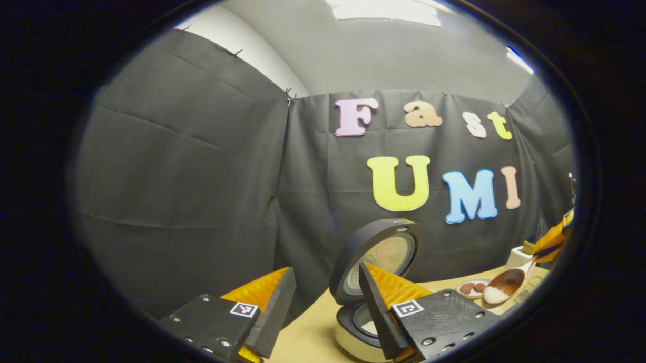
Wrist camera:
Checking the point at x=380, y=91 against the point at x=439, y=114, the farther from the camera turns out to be the point at x=380, y=91.
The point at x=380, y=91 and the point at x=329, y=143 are 68.5 cm apart.
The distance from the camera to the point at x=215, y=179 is 65.0 cm.
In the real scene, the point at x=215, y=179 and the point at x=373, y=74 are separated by 319.0 cm, point to point.
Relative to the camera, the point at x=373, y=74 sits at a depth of 243.4 cm.
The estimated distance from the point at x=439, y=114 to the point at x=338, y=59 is 246.4 cm.
